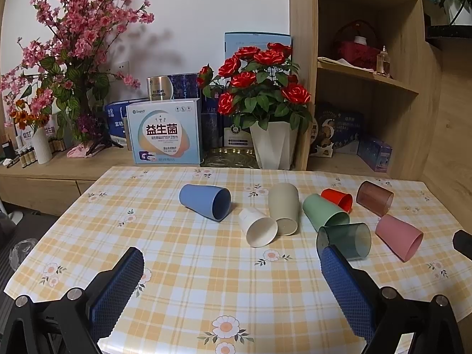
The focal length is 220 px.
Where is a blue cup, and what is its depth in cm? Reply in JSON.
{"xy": [209, 200], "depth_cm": 44.7}
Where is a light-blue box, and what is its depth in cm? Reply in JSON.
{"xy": [163, 129], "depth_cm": 75.4}
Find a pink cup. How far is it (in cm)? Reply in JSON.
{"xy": [402, 237], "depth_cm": 33.6}
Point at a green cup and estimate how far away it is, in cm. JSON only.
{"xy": [320, 212], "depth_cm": 41.9}
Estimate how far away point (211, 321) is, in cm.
27.4
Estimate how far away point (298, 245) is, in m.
0.41
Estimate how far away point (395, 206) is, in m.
0.52
